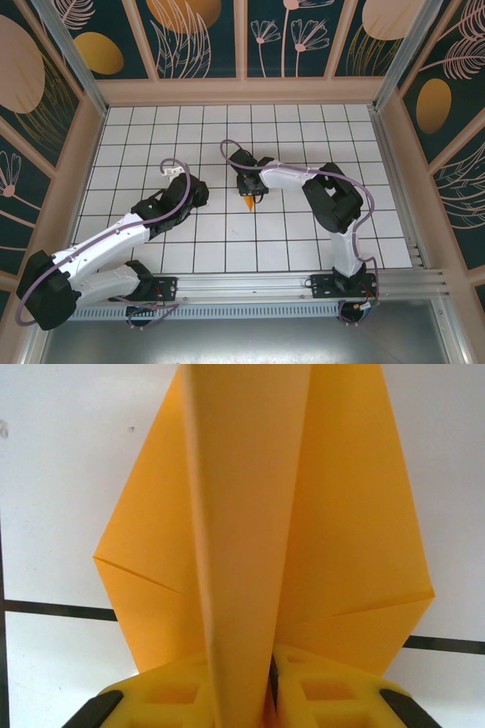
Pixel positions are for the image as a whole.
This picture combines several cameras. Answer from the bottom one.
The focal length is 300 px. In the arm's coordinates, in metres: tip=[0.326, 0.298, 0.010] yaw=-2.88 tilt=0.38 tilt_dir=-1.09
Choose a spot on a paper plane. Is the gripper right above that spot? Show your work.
Paper plane: at (250, 516)
Going straight down, the gripper lands at: (249, 659)
Gap right in the picture ≈ 0.004 m
Gap up in the picture ≈ 0.043 m
Picture right, in the arm's axes = (cos(yaw), sin(yaw)) = (cos(-2.88), sin(-2.88)) = (-0.966, -0.259)
Picture up, in the arm's axes = (-sin(yaw), cos(yaw)) = (0.259, -0.966)
Move = gap right × picture right + gap up × picture up = 0.004 × (-0.966, -0.259) + 0.043 × (0.259, -0.966) = (0.007, -0.043) m
Target = tip + move = (0.326, 0.298) + (0.007, -0.043) = (0.333, 0.255) m
Length of the move = √(0.007² + (-0.043)²) = 0.044 m
Lined up (within 0.02 m)? 0.044 ≥ 0.02, so no
